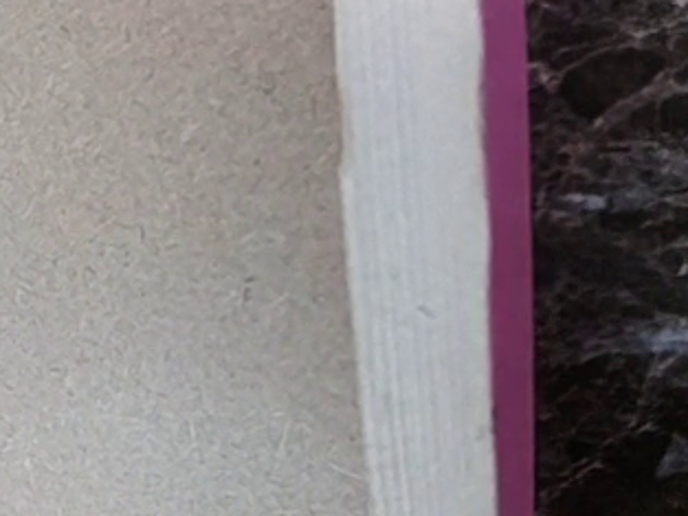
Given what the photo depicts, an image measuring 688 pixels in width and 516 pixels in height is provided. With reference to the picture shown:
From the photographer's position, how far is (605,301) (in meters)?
0.082

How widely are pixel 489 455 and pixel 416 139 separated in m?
0.032

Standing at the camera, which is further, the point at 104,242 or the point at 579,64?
the point at 104,242

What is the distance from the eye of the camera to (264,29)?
0.087 metres

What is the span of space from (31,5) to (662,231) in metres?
0.090

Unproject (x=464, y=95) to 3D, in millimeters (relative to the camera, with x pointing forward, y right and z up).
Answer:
(67, 11, 15)

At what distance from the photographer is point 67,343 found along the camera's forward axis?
0.109 m

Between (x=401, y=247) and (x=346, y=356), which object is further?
(x=346, y=356)

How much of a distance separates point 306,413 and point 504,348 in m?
0.032

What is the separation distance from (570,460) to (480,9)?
5.5cm

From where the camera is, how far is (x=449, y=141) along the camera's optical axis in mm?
68

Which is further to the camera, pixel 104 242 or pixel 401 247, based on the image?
pixel 104 242

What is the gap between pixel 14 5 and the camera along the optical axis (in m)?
0.100

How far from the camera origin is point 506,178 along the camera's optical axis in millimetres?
73

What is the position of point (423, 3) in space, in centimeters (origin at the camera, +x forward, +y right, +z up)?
(6.6, 0.7, 2.3)

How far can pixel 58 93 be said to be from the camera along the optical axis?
10.0 cm

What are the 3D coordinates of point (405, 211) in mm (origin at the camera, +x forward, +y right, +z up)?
(70, 6, 4)

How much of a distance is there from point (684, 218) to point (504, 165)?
0.073 ft

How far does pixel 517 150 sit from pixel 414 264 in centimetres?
1.6

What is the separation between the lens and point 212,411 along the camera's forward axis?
0.102m

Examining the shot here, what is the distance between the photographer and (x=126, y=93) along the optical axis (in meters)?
0.096
